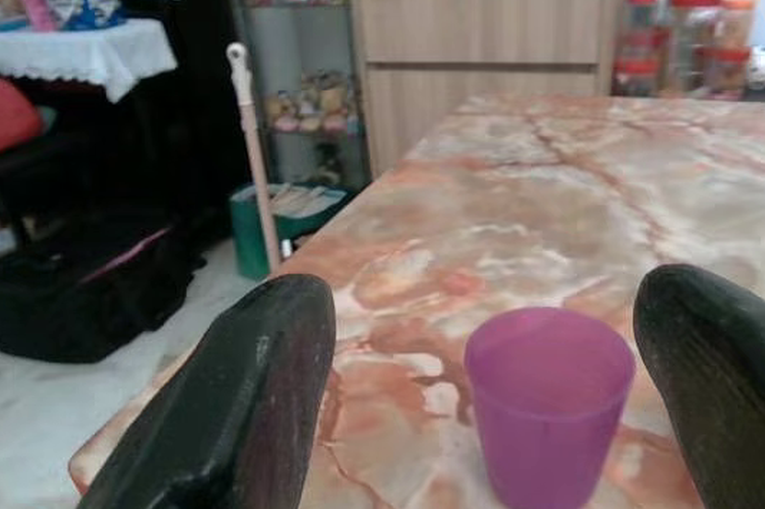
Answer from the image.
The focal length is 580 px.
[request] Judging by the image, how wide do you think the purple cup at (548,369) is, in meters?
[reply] about 0.064 m
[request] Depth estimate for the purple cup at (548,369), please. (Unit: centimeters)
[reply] about 26.6 cm
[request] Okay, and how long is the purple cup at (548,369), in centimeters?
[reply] about 9.7 cm
